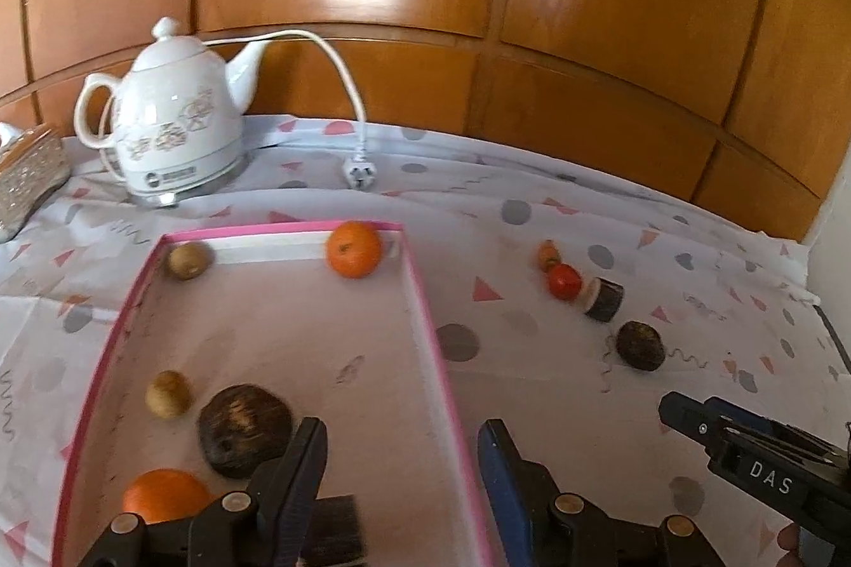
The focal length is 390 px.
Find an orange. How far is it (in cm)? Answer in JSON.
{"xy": [352, 246], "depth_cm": 25.3}
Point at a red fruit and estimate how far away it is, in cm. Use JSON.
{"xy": [564, 280], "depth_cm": 29.0}
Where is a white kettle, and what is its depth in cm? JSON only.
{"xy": [183, 100], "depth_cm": 28.2}
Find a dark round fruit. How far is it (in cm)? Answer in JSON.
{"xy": [246, 426], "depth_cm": 16.0}
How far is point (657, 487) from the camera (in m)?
0.19
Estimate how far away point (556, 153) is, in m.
0.47
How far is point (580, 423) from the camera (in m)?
0.22
